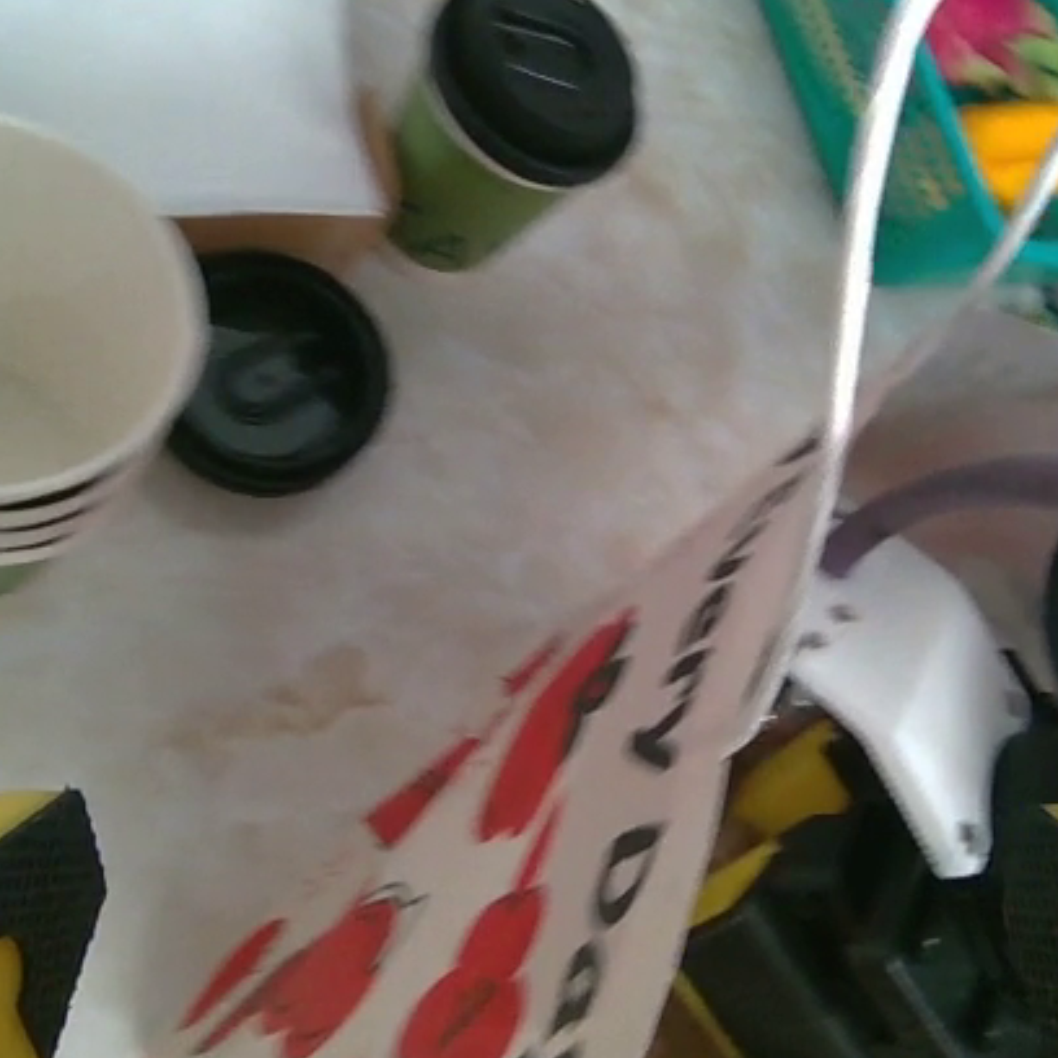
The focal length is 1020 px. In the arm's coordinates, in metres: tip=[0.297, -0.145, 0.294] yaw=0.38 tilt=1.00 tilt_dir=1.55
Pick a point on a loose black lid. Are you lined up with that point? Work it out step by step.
Loose black lid: pixel (273, 374)
Where the gripper would land if lowered vertically: (77, 912)
Gap right in the image ≈ 0.031 m
Gap up in the image ≈ 0.187 m
Image right, in the arm's axes = (cos(yaw), sin(yaw)) = (cos(0.38), sin(0.38)) = (0.929, 0.371)
Image up, in the arm's axes = (-sin(yaw), cos(yaw)) = (-0.371, 0.929)
Move = gap right × image right + gap up × image up = 0.031 × (0.929, 0.371) + 0.187 × (-0.371, 0.929) = (-0.041, 0.185) m
New position = tip + move = (0.297, -0.145) + (-0.041, 0.185) = (0.256, 0.040) m
Distance to move = √((-0.041)² + 0.185²) = 0.189 m
Lined up (within 0.02 m)? 0.189 ≥ 0.02, so no
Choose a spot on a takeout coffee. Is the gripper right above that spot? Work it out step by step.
Takeout coffee: pixel (506, 120)
Where the gripper would land if lowered vertically: (77, 912)
Gap right in the image ≈ 0.074 m
Gap up in the image ≈ 0.253 m
Image right, in the arm's axes = (cos(yaw), sin(yaw)) = (cos(0.38), sin(0.38)) = (0.929, 0.371)
Image up, in the arm's axes = (-sin(yaw), cos(yaw)) = (-0.371, 0.929)
Move = gap right × image right + gap up × image up = 0.074 × (0.929, 0.371) + 0.253 × (-0.371, 0.929) = (-0.025, 0.262) m
New position = tip + move = (0.297, -0.145) + (-0.025, 0.262) = (0.272, 0.117) m
Distance to move = √((-0.025)² + 0.262²) = 0.263 m
Lined up (within 0.02 m)? 0.263 ≥ 0.02, so no
